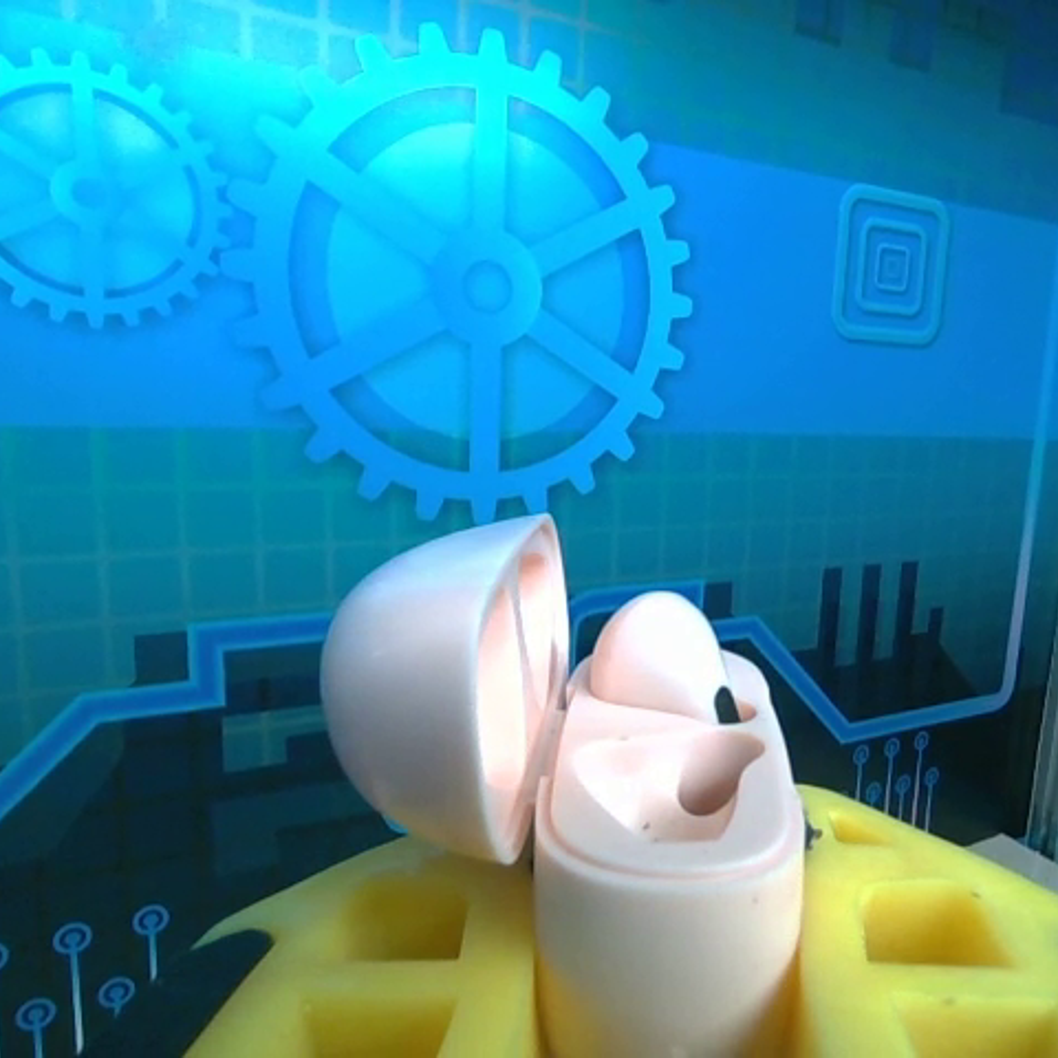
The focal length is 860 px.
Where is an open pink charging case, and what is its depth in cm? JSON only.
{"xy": [666, 904], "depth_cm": 6.2}
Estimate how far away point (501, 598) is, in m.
0.076
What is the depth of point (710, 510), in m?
0.628
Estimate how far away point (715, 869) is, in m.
0.063
